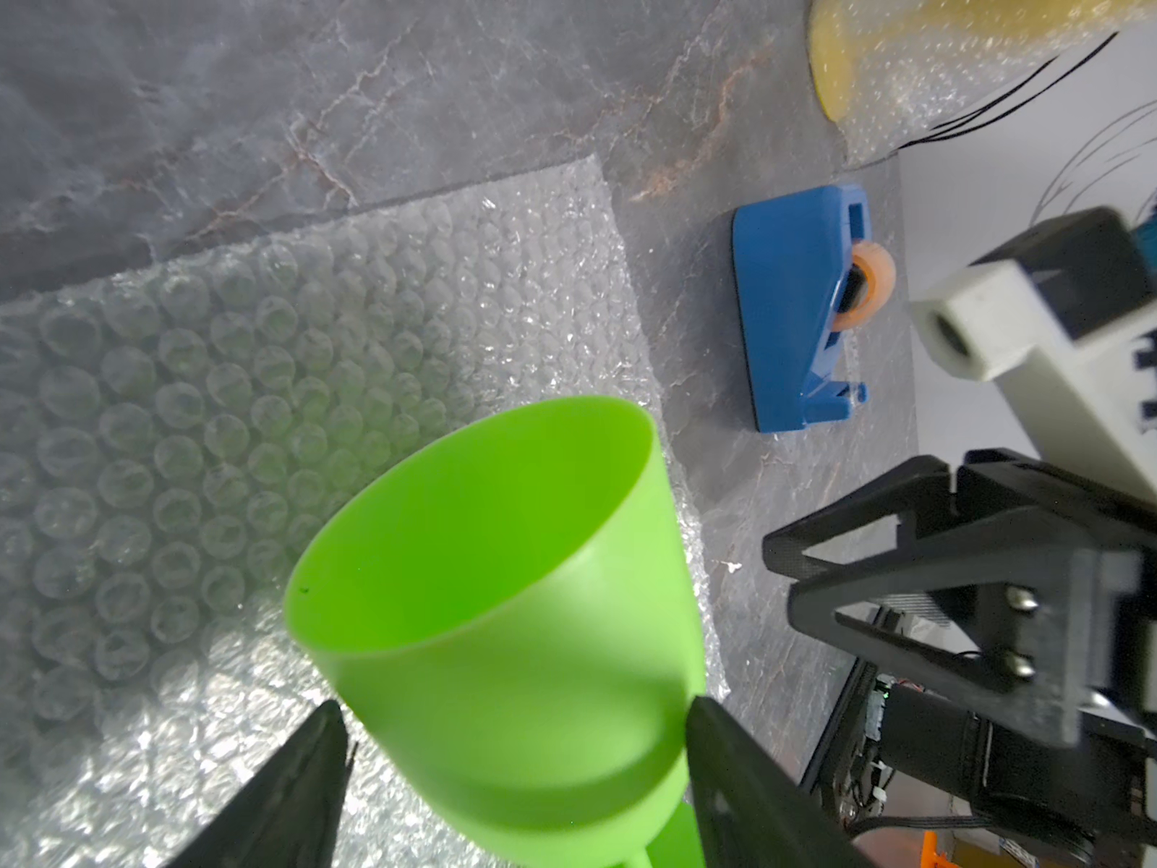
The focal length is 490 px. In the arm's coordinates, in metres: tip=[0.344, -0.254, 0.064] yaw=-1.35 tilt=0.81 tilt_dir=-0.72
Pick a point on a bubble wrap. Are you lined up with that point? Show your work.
Bubble wrap: at (95, 453)
Spot straight below the gripper: (513, 713)
Gap right in the image ≈ -0.062 m
Gap up in the image ≈ 0.048 m
Image right, in the arm's axes = (cos(yaw), sin(yaw)) = (cos(-1.35), sin(-1.35)) = (0.219, -0.976)
Image up, in the arm's axes = (-sin(yaw), cos(yaw)) = (0.976, 0.219)
Move = gap right * image right + gap up * image up = -0.062 * (0.219, -0.976) + 0.048 * (0.976, 0.219) = (0.033, 0.071) m
Goal = tip + move = (0.344, -0.254) + (0.033, 0.071) = (0.377, -0.183) m
Length of the move = sqrt(0.033^2 + 0.071^2) = 0.078 m
Lined up (within 0.02 m)? 0.078 >= 0.02, so no
